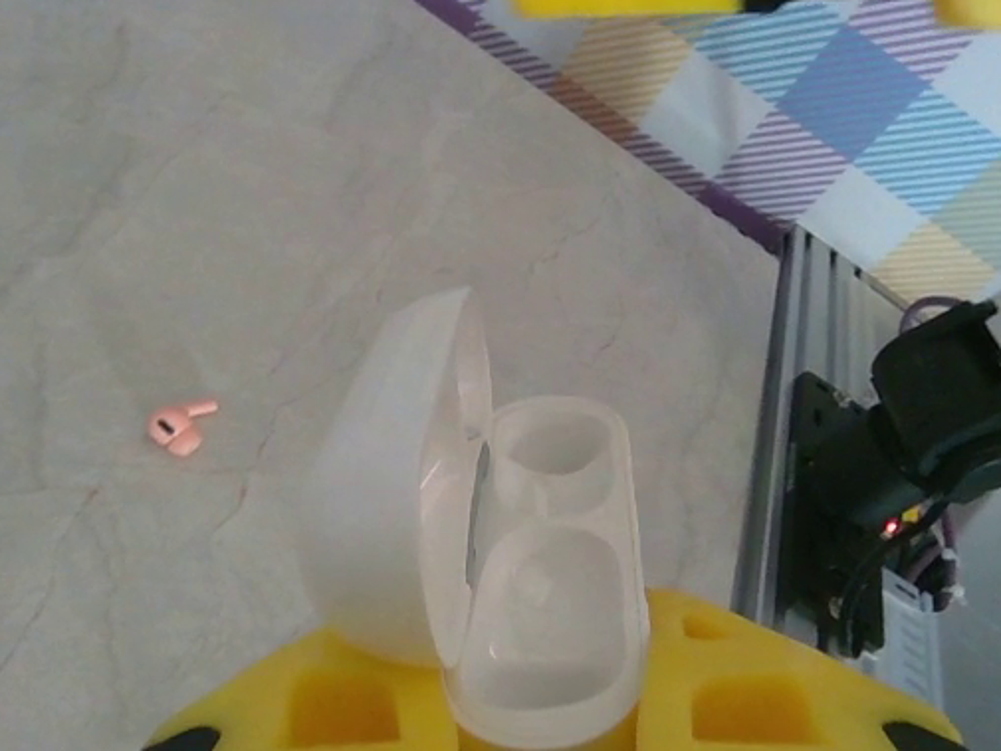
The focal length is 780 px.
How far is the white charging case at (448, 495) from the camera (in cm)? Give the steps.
Actual span ≈ 3.6 cm
Edge pixels: (340, 415), (647, 643)
Apparent span = √((647 - 340)² + (643 - 415)²) = 382 px
Distance = focal length · actual span / apparent span = 780 · 3.6 / 382 = 7.4 cm
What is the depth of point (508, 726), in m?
0.07
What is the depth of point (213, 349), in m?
0.35
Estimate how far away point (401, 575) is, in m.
0.06
